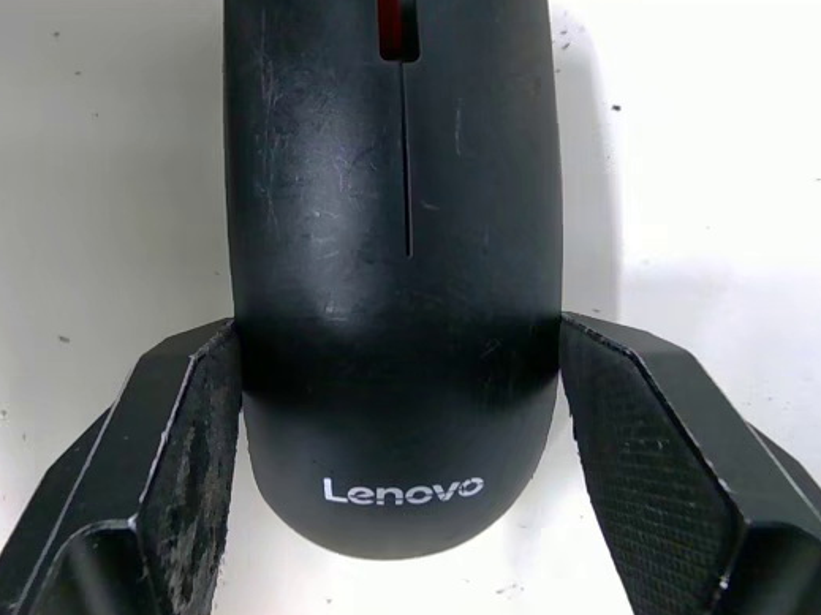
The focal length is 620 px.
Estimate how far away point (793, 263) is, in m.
0.127
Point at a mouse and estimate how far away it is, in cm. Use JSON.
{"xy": [389, 101], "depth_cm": 8.8}
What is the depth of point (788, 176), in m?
0.126
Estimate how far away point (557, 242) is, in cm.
10.1
